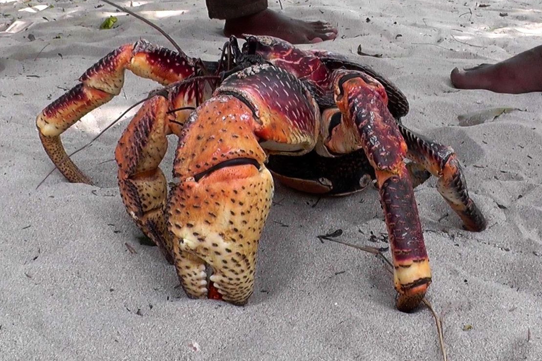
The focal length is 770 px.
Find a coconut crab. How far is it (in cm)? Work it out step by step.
Location: (255, 145)
Opposite edges: (36, 121), (464, 186)
Size in pixels = √((464 - 36)² + (186 - 121)²) = 433 px
Physical size ≈ 41.0 cm
Depth = focal length × physical size / size in pixels = 770 × 41.0 / 433 = 72.9 cm
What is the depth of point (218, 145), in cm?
65.9
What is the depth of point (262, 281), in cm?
79.0
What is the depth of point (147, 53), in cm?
84.9
